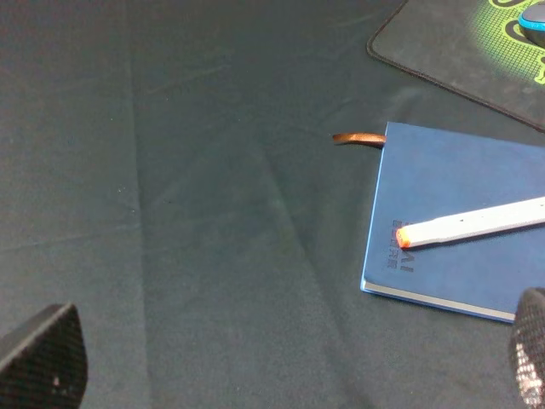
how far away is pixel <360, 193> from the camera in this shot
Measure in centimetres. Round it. 41 cm
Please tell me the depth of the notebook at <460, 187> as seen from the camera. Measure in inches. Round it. 16 in
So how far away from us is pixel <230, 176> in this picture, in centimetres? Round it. 42 cm
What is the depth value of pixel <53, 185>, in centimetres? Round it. 42 cm
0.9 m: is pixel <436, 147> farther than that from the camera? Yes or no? no
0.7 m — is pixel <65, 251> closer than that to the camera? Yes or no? yes
